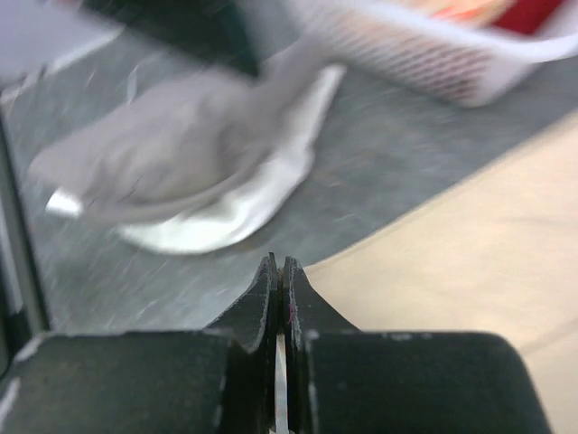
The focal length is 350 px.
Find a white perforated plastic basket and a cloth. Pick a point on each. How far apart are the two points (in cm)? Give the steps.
White perforated plastic basket: at (464, 65), depth ≈ 26.6 cm
Cloth: at (172, 151), depth ≈ 31.6 cm
Offset in the image plane ≈ 24.5 cm
Depth offset = 31.6 - 26.6 = 5.0 cm
Distance = √(offset in the image plane² + depth offset²) = √(24.5² + 5.0²) = 25.0 cm
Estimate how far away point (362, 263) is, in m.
0.29
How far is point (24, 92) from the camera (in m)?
0.43
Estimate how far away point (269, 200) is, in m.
0.29
